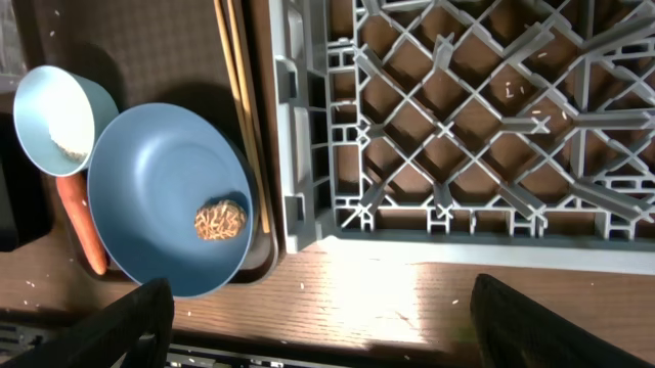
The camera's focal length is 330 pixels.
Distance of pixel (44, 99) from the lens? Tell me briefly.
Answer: Roughly 0.386 m from the viewpoint.
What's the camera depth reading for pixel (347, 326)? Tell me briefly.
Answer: Maybe 0.357 m.
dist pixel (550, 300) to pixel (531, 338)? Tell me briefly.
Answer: About 0.284 m, straight-line.
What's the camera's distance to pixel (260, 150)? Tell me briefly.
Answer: Maybe 0.341 m.
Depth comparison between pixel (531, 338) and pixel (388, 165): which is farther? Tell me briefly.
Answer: Pixel (388, 165) is more distant.
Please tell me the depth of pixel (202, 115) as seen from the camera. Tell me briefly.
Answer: It's about 0.358 m away.
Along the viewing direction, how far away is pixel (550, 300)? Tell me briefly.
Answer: Around 0.294 m.
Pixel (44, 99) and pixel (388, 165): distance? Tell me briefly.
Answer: It comes to 0.404 m.
